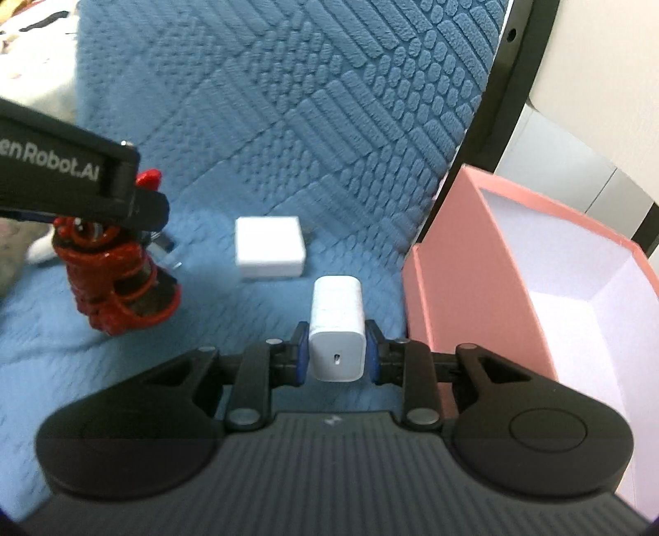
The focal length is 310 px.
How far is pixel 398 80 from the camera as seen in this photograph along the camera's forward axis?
0.183 meters

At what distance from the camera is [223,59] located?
0.181 meters

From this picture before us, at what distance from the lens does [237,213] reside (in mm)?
266

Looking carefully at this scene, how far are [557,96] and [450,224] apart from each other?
0.145 m

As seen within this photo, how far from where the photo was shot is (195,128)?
21.8 centimetres

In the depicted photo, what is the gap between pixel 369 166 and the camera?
232 millimetres

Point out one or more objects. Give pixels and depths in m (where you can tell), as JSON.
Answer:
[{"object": "blue quilted cushion", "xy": [288, 124], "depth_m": 0.214}, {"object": "open pink box", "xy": [474, 289]}, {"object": "white USB charger", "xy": [337, 330], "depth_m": 0.120}]

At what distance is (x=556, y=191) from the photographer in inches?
19.82

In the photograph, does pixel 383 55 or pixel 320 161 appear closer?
pixel 383 55

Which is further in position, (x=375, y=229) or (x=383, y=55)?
(x=375, y=229)

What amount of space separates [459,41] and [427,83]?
4.2 cm

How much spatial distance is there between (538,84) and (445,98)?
81 millimetres

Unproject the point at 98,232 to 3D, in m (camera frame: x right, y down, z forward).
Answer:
(-0.106, -0.014, 0.106)

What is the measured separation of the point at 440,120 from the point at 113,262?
22.4 centimetres

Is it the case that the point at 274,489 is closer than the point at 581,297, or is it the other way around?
the point at 274,489

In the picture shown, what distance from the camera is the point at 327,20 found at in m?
0.159

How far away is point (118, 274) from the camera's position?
118 millimetres

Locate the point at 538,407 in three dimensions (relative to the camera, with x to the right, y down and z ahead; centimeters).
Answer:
(4.6, 3.2, 5.3)
